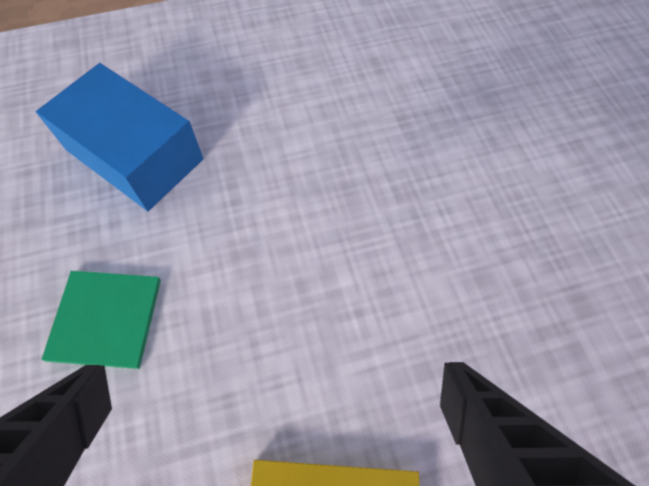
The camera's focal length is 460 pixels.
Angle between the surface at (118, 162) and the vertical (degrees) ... 90 deg
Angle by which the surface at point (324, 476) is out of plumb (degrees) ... 90 deg
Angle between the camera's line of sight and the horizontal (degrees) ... 64 deg
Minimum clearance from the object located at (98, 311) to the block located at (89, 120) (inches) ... 1.8 inches
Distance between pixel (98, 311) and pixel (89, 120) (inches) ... 4.6 inches
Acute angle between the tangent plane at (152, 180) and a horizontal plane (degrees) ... 90 deg
